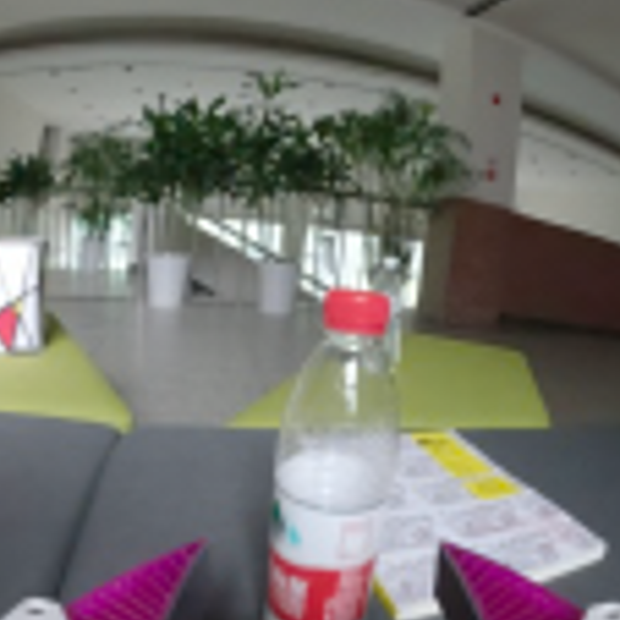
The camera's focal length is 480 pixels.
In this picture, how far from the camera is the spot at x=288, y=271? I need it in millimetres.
3712 mm
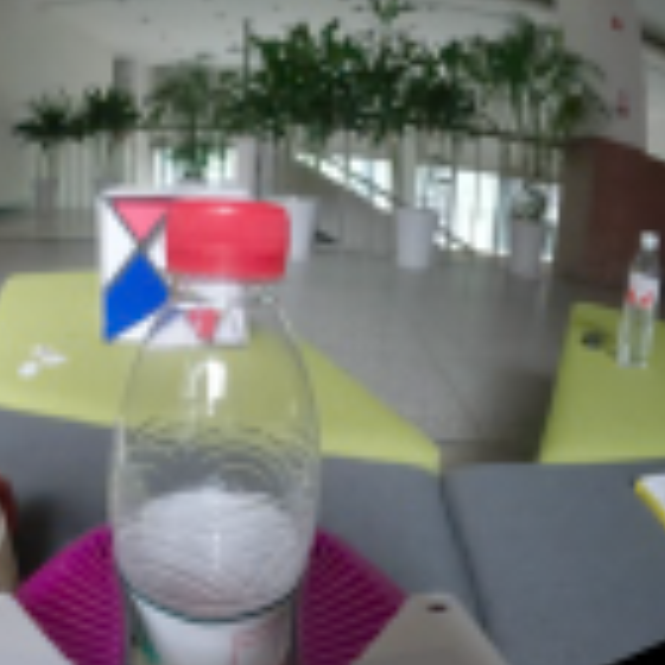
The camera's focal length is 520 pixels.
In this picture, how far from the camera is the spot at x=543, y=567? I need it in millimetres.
353 mm
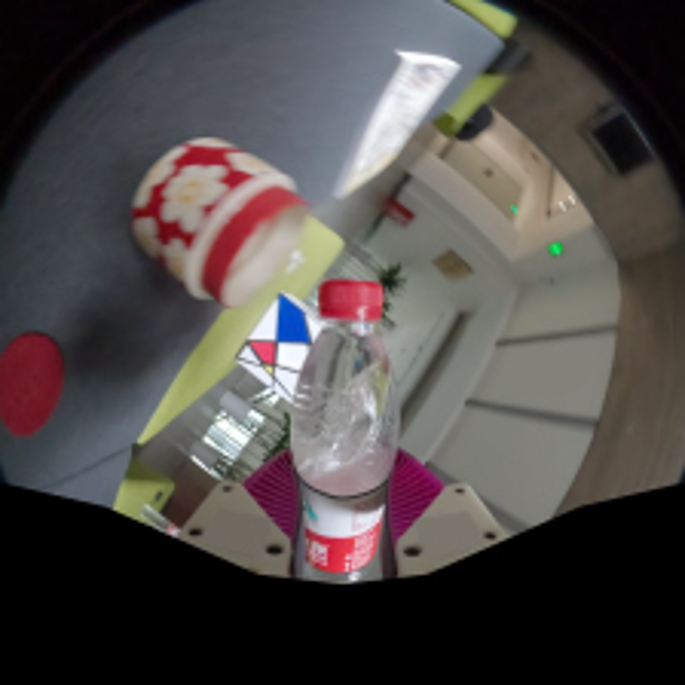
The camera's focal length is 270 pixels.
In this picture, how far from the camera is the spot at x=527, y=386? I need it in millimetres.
2916 mm
